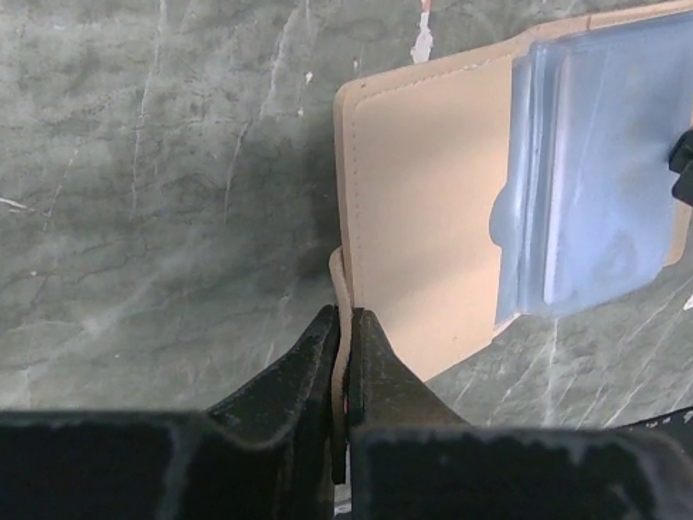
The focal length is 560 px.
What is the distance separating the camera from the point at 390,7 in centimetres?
14.4

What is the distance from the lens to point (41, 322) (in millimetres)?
145

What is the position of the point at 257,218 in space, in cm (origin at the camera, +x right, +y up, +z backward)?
(-2.5, 1.1, -15.6)

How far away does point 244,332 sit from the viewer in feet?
0.559

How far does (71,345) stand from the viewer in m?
0.151

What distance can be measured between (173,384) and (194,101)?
0.275 ft

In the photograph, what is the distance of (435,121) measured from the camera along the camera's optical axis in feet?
0.459

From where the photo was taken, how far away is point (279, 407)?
8.4 centimetres

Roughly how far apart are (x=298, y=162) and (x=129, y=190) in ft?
0.144

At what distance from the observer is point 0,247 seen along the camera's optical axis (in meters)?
0.134

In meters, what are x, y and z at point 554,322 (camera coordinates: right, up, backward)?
(0.086, -0.026, -0.225)

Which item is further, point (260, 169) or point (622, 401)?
point (622, 401)

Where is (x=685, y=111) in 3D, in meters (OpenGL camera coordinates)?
(0.118, 0.052, -0.186)

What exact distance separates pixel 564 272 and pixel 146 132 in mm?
149

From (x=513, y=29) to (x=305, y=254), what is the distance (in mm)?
91

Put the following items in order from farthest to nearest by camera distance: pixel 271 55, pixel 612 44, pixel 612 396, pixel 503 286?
pixel 612 396 → pixel 503 286 → pixel 612 44 → pixel 271 55

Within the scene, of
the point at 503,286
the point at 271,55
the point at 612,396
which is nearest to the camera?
the point at 271,55

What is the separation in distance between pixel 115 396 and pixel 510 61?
150 millimetres

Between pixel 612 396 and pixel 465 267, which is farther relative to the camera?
pixel 612 396

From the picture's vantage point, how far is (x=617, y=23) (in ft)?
0.550

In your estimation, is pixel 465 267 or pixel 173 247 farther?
pixel 465 267

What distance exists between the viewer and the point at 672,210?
8.13 inches

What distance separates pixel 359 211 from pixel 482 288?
6.6 centimetres
